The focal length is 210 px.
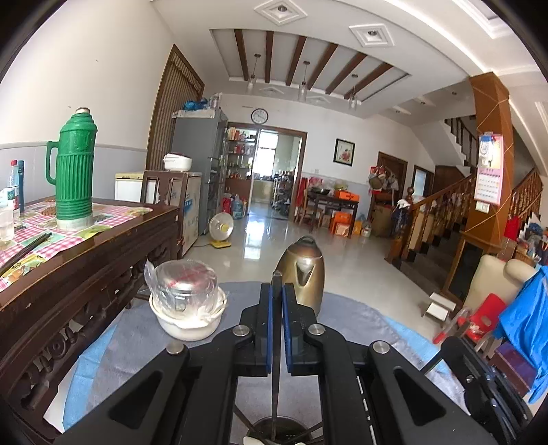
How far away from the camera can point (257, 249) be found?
277.3cm

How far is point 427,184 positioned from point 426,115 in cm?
223.3

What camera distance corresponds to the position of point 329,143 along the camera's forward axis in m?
4.291

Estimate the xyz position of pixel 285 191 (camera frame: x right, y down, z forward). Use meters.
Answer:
(0.281, -0.994, 4.787)

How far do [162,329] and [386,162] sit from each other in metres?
5.435

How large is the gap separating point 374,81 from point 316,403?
373.8 centimetres

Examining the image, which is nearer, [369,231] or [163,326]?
[163,326]

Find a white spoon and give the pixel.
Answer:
[252,440]

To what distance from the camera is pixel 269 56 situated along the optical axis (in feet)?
7.311

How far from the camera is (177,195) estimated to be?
1.445 meters

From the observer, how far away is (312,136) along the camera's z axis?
4.236 meters

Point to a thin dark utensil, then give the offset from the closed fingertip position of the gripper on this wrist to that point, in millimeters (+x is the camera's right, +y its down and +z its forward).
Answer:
(275, 377), offset (1, 52, -23)

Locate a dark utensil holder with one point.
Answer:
[291, 423]

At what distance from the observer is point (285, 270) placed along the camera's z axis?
1.716 ft

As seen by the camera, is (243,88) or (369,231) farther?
(369,231)

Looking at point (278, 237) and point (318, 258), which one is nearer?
point (318, 258)

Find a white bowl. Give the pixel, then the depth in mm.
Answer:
(188, 325), 366 mm

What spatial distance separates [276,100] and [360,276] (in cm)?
393.8

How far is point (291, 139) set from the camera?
4.392m

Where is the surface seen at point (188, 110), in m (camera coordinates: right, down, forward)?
(-1.174, -1.715, 2.365)

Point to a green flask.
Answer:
(75, 171)

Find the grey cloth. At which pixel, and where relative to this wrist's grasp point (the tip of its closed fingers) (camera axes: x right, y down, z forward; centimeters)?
(360, 325), offset (26.0, 23.9, 42.3)

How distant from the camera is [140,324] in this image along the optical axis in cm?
41.1
